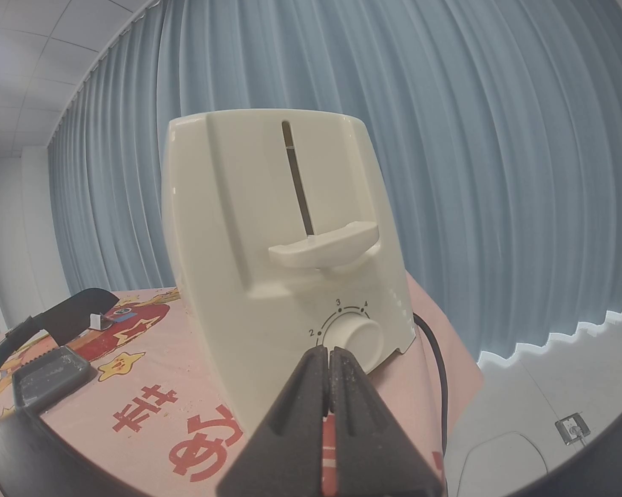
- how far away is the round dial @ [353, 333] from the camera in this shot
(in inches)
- Somewhere near 3.7 inches.
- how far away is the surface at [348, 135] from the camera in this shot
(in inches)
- Somewhere near 4.6 inches.
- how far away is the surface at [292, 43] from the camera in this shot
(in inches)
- Somewhere near 30.1 inches.
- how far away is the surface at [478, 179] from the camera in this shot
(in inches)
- Somewhere near 26.8 inches.
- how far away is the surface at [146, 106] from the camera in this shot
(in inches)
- Somewhere near 41.5 inches.
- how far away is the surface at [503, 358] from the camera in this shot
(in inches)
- Somewhere near 30.3 inches.
